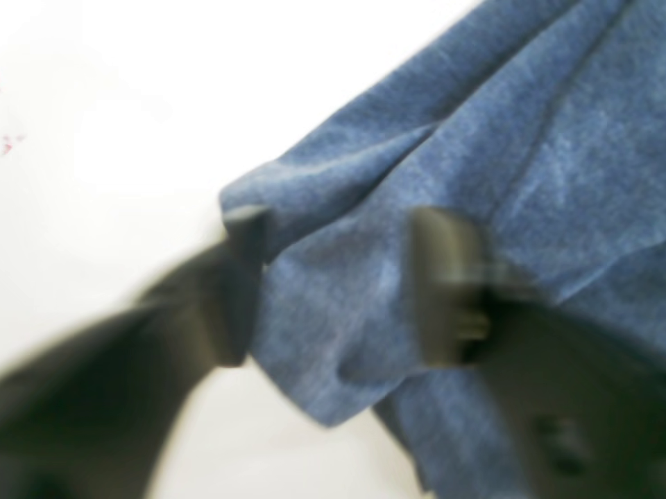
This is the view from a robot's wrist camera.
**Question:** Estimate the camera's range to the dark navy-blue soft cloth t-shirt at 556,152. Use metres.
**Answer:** The camera is 0.111 metres from the dark navy-blue soft cloth t-shirt at 556,152.

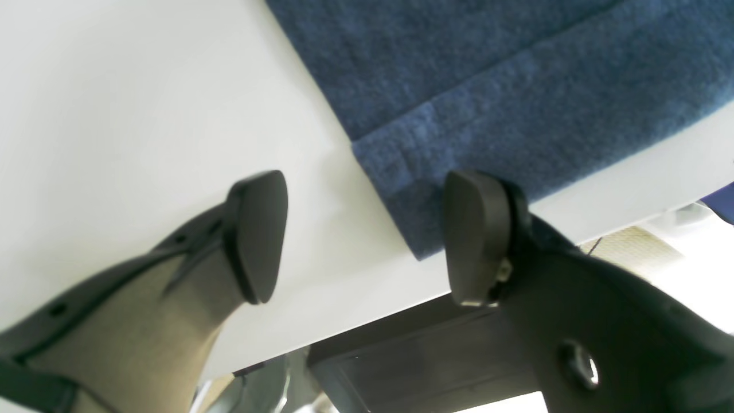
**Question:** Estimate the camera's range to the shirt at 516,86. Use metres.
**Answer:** The camera is 0.103 metres from the shirt at 516,86.

